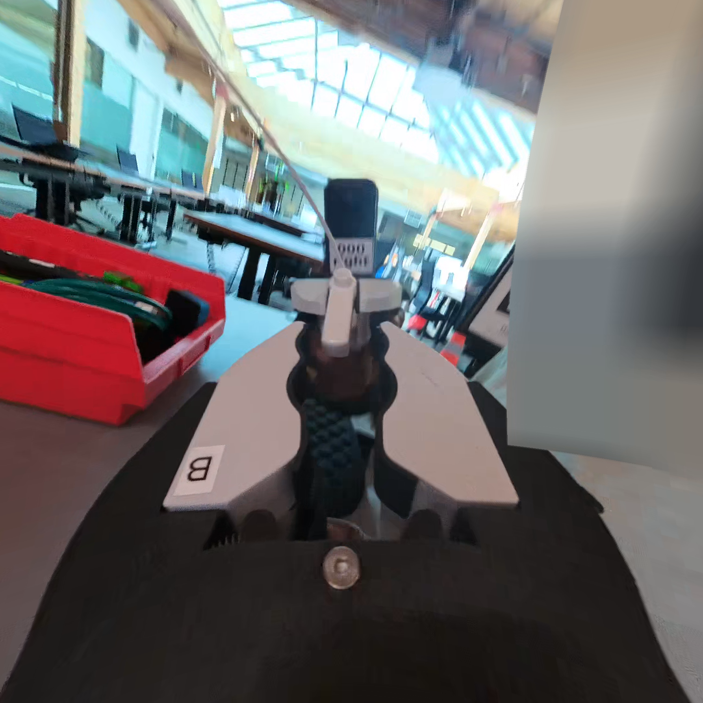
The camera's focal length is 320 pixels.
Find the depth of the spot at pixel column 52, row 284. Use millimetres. 270 mm
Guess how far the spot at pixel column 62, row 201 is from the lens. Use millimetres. 2550 mm
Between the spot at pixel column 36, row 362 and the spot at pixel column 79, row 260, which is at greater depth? the spot at pixel column 79, row 260
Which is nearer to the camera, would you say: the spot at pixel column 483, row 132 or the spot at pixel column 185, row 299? the spot at pixel column 185, row 299
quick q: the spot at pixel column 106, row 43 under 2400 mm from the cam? no
